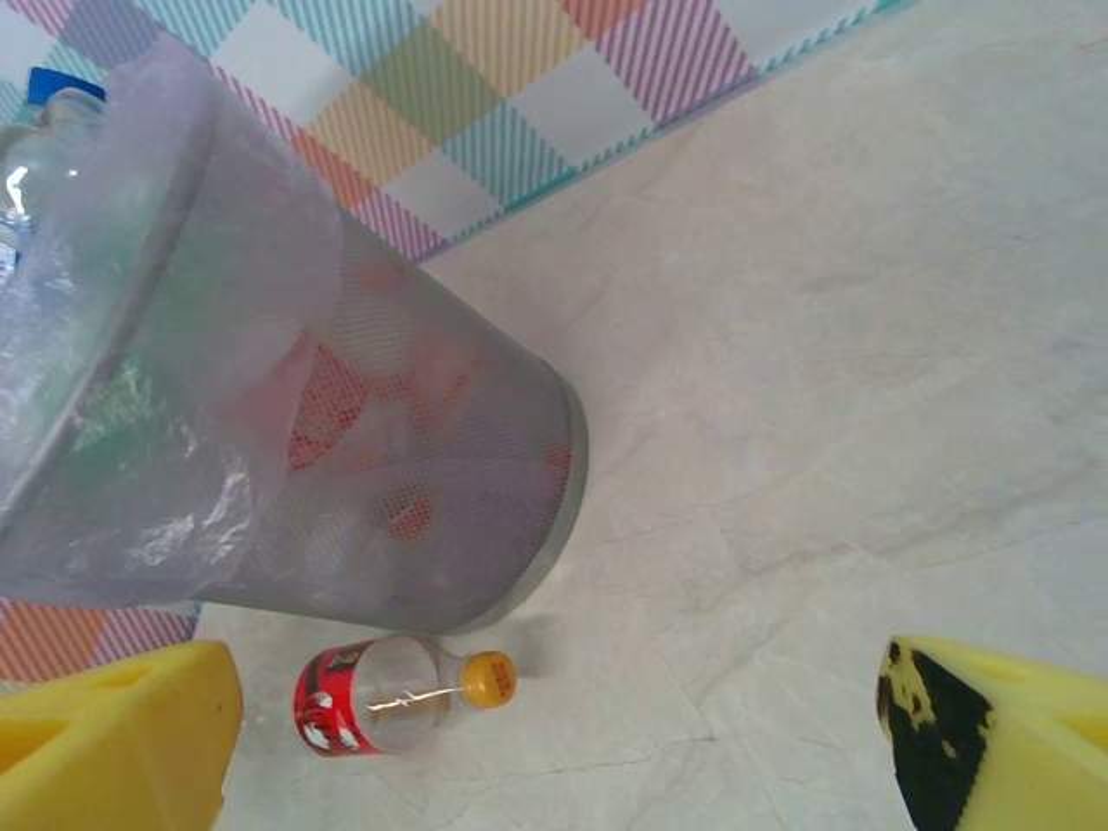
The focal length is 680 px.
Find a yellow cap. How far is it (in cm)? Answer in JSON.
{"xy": [490, 670], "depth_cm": 37.5}
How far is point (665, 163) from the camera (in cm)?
51.2
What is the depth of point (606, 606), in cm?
39.2
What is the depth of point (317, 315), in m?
0.285
